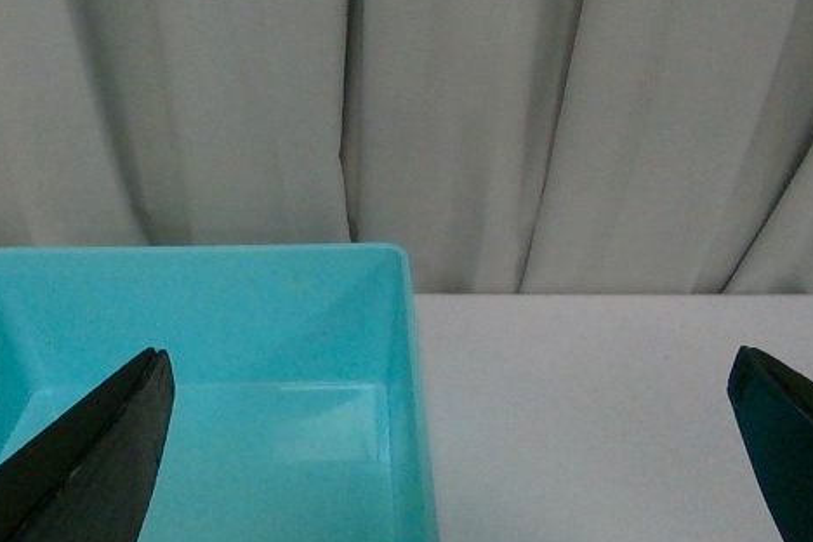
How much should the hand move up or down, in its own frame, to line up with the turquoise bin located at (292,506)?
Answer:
25.0 centimeters down.
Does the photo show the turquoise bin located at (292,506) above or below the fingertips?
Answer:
Below.
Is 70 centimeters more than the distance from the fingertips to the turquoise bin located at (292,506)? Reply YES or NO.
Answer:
YES.
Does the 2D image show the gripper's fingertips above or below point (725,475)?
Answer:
Above.
